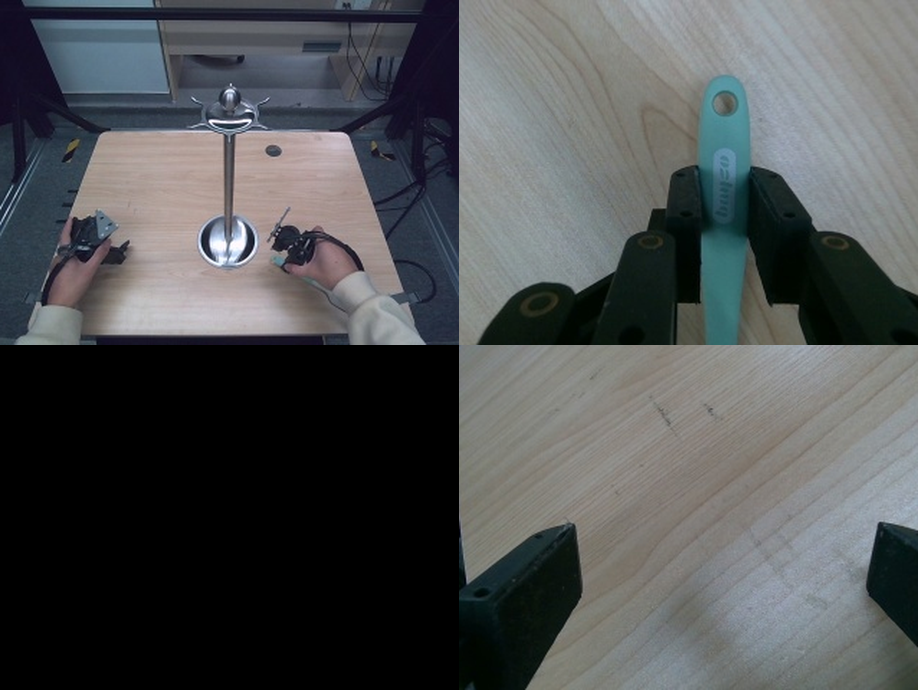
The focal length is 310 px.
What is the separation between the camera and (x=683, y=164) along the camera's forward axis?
4.49 inches

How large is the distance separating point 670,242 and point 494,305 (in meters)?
0.100

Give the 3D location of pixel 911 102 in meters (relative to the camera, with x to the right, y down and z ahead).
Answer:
(0.079, -0.025, 0.108)

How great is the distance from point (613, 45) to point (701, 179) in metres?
0.057

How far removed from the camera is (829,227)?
0.382 feet

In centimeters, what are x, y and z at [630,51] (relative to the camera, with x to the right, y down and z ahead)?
(-2.0, -4.2, 10.8)

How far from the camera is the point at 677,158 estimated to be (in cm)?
11.4

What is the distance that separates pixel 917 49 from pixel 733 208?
0.086m

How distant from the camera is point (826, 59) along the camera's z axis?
107 mm

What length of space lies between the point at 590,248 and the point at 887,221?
113 mm

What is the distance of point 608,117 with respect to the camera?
0.112 m

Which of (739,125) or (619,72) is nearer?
(739,125)

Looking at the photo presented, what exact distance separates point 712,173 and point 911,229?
0.278 feet

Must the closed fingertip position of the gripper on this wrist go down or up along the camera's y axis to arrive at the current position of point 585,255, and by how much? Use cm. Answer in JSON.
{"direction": "down", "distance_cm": 2.5}

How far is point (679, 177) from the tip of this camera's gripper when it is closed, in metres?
0.027

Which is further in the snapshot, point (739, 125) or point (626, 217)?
point (626, 217)

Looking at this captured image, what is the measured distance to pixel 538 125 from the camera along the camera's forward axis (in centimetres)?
11.3

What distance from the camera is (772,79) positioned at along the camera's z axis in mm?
109

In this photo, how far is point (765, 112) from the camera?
0.362 ft

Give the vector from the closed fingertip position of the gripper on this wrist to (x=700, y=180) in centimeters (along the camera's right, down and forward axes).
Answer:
(-0.8, -0.4, -2.0)

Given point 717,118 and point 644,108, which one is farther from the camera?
point 644,108

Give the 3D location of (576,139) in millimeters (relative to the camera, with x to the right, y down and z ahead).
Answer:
(-41, -12, 114)

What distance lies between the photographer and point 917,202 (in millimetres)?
114

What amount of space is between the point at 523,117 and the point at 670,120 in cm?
5.3

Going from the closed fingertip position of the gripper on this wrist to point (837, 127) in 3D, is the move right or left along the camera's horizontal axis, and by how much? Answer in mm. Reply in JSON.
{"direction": "right", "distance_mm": 42}
